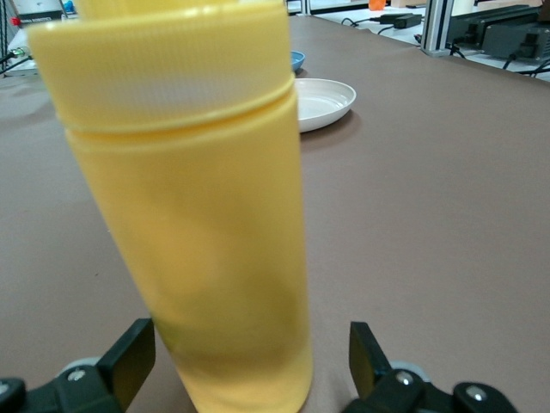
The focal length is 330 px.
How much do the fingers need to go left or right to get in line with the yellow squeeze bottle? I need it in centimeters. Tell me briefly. Roughly 1.1 cm left for the yellow squeeze bottle.
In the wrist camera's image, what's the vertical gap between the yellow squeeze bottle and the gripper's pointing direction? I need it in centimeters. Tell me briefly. Roughly 9.4 cm up.
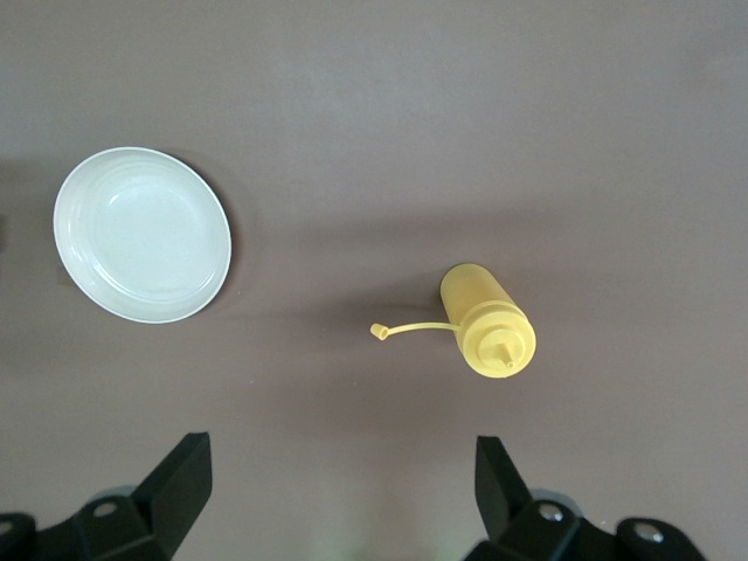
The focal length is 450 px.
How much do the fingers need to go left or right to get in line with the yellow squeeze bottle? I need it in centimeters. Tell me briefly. Roughly 10.3 cm right for the yellow squeeze bottle.
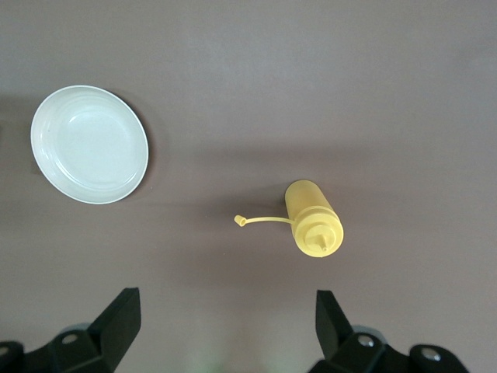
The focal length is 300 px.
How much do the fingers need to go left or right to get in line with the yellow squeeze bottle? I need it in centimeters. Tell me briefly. Roughly 8.9 cm right for the yellow squeeze bottle.
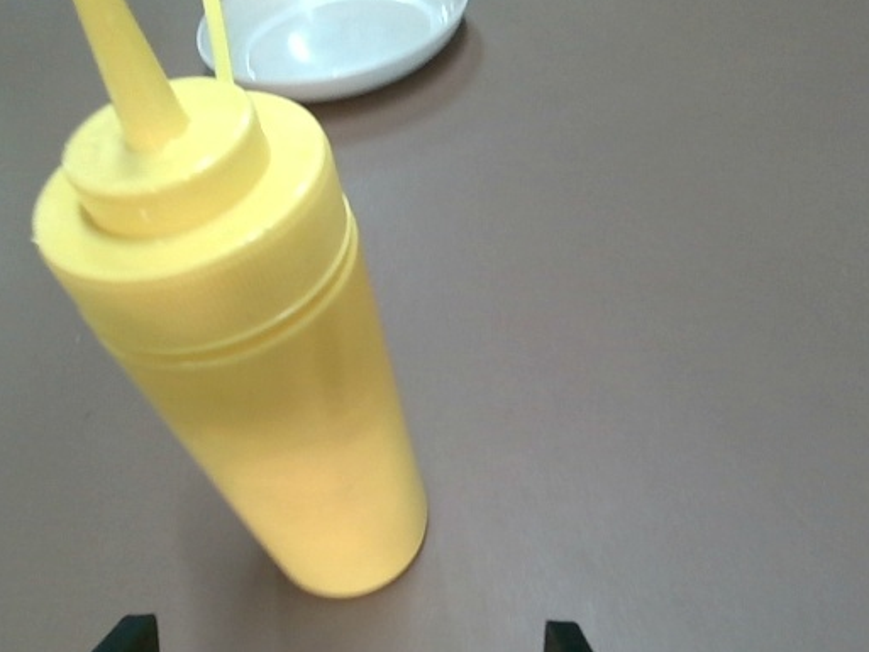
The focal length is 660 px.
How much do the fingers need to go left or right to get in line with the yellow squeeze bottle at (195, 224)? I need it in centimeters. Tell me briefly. Roughly 2.6 cm left for the yellow squeeze bottle.
